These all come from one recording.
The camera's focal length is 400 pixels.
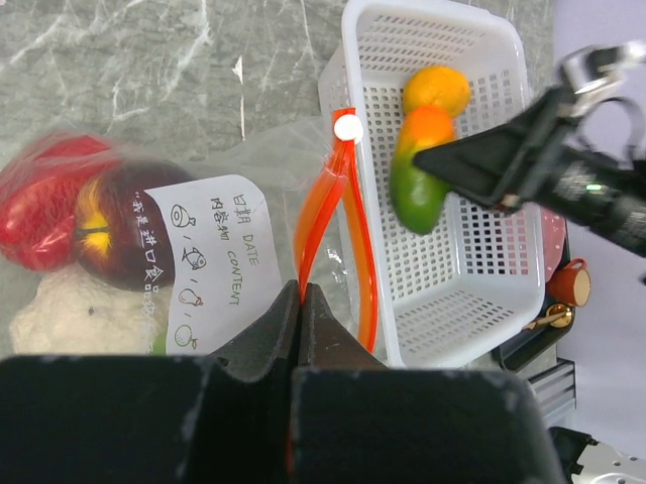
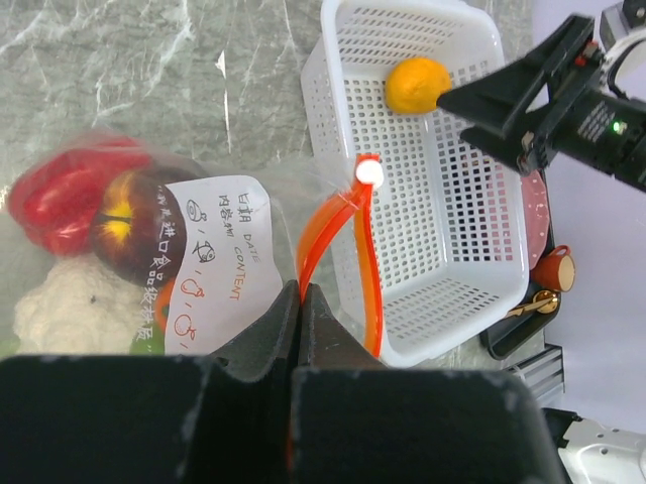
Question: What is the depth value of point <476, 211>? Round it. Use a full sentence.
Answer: Seen from the camera, point <476, 211> lies at a depth of 51cm.

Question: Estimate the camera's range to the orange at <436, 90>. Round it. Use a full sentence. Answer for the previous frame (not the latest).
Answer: Along the camera's viewing axis, the orange at <436, 90> is 44cm out.

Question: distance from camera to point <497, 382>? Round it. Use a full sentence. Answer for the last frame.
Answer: Seen from the camera, point <497, 382> lies at a depth of 3cm.

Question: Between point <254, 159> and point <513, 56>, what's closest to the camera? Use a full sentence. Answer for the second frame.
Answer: Checking point <254, 159> against point <513, 56>, the one with less depth is point <254, 159>.

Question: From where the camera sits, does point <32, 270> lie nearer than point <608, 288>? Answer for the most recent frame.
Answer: yes

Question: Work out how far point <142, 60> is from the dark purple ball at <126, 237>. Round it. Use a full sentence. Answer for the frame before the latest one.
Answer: In the real scene, point <142, 60> and the dark purple ball at <126, 237> are separated by 17cm, point to point.

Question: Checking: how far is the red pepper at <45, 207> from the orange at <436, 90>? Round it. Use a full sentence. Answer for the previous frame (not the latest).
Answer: distance from the red pepper at <45, 207> to the orange at <436, 90> is roughly 39cm

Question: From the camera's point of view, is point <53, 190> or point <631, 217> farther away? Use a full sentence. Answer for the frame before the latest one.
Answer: Seen from the camera, of point <631, 217> and point <53, 190> the further one is point <631, 217>.

